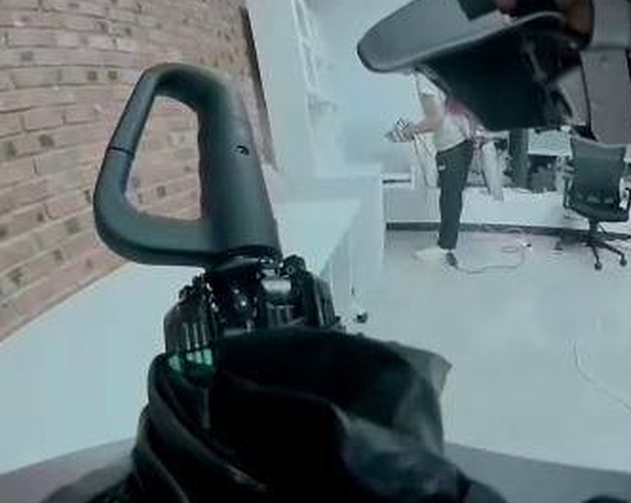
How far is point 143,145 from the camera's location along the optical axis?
2.796ft

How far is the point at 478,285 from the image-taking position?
6.353ft

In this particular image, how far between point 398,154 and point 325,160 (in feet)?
3.15

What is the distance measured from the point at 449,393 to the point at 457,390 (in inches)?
1.79

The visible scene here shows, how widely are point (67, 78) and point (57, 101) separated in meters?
0.08

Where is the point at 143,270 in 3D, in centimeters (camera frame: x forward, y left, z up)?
(69.7, 47.0, -4.3)

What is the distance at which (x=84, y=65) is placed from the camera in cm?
60.7

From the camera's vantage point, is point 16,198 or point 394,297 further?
point 394,297

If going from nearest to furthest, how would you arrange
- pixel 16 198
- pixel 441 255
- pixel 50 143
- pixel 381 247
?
pixel 16 198, pixel 50 143, pixel 381 247, pixel 441 255

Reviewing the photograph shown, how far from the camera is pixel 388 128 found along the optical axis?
100.50 inches

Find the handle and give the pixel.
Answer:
(192, 169)

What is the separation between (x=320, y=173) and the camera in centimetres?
178.3

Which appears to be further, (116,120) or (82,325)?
(116,120)

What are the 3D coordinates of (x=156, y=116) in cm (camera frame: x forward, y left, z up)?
(90.7, 55.1, 51.0)

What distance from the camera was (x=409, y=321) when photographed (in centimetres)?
162.5

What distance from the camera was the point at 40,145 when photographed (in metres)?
0.51

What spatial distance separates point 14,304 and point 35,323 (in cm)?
6.9

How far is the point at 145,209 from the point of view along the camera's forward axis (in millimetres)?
863
